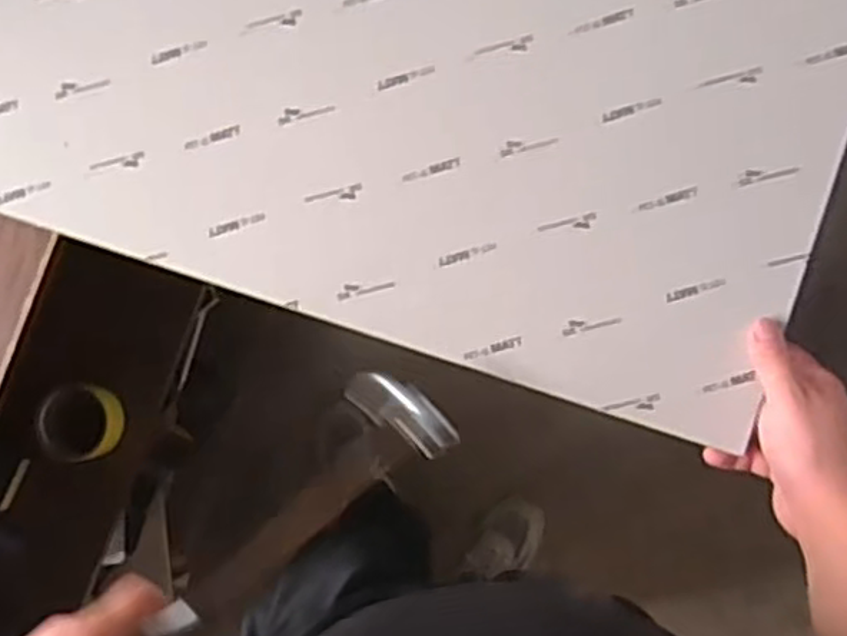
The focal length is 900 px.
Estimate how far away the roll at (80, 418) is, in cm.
106.1
